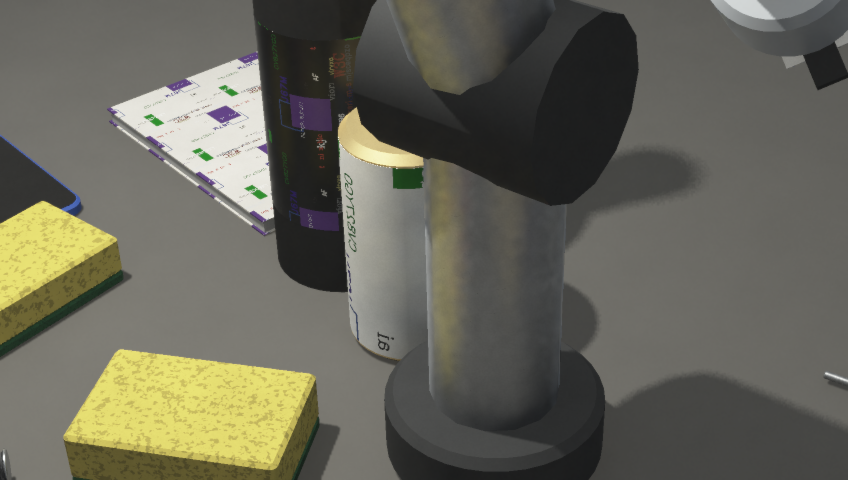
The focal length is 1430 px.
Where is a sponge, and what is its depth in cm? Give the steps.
Location: (192, 421)
Edge pixels: (77, 414), (318, 414)
Size in the image = 318 - 77 = 241 px
Physical size ~ 10.9 cm
Depth = focal length * physical size / size in the image = 1430 * 10.9 / 241 = 64.7 cm
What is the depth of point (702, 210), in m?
0.823
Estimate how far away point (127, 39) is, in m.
1.018
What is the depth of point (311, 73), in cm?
69.2
